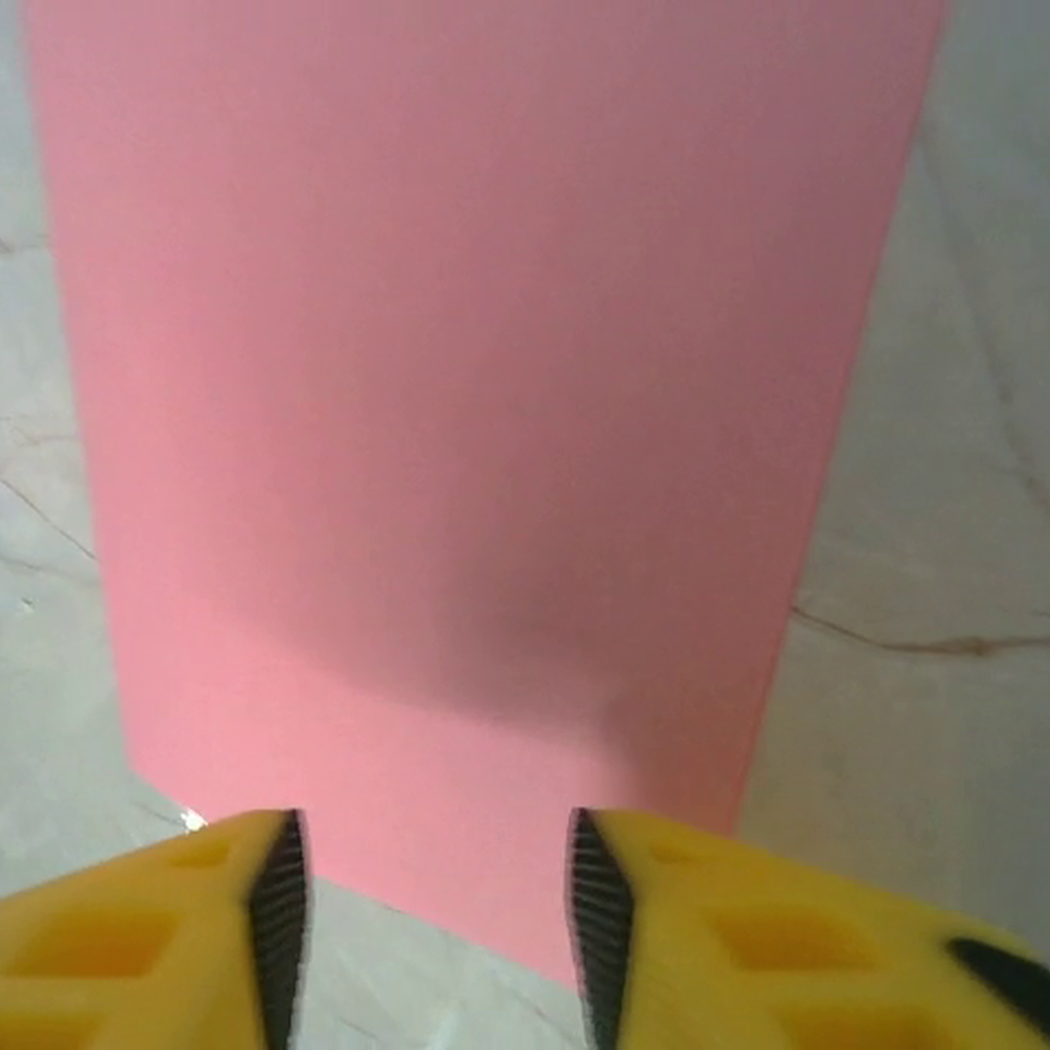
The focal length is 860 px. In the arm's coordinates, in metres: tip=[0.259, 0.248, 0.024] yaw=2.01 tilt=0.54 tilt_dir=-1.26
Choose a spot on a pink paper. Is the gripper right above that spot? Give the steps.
Pink paper: at (467, 305)
Going straight down, the gripper lands at: (505, 768)
Gap right in the picture ≈ -0.005 m
Gap up in the picture ≈ 0.056 m
Picture right, in the arm's axes = (cos(yaw), sin(yaw)) = (cos(2.01), sin(2.01)) = (-0.425, 0.905)
Picture up, in the arm's axes = (-sin(yaw), cos(yaw)) = (-0.905, -0.425)
Move = gap right · picture right + gap up · picture up = -0.005 · (-0.425, 0.905) + 0.056 · (-0.905, -0.425) = (-0.049, -0.028) m
Target = tip + move = (0.259, 0.248) + (-0.049, -0.028) = (0.210, 0.220) m
Length of the move = √((-0.049)² + (-0.028)²) = 0.056 m
Lined up (within 0.02 m)? 0.056 ≥ 0.02, so no
